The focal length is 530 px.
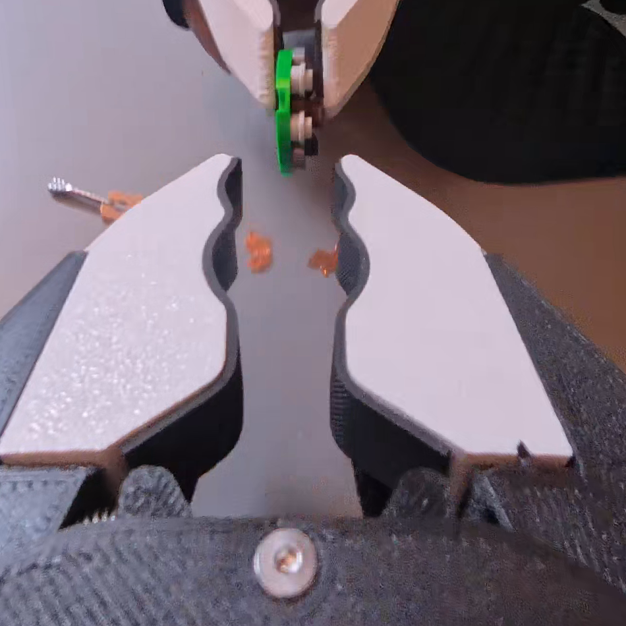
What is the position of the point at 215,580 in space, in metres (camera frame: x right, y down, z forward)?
(-0.009, 0.023, 0.055)

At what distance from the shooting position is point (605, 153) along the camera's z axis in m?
0.26

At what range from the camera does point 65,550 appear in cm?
5.6

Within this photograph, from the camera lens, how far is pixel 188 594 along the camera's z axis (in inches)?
2.12

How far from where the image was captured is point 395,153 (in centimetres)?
23.9

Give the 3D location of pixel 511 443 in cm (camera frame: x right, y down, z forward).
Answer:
(2.4, 1.4, 7.1)

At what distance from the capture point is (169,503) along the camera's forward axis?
0.06m

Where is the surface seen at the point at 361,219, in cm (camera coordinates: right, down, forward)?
(0.9, -2.0, 10.2)

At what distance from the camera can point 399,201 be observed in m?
0.11

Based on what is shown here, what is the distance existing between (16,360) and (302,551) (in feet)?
0.15

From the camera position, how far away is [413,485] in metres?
0.07

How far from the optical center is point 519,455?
7.0cm

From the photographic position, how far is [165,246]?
9.4 centimetres
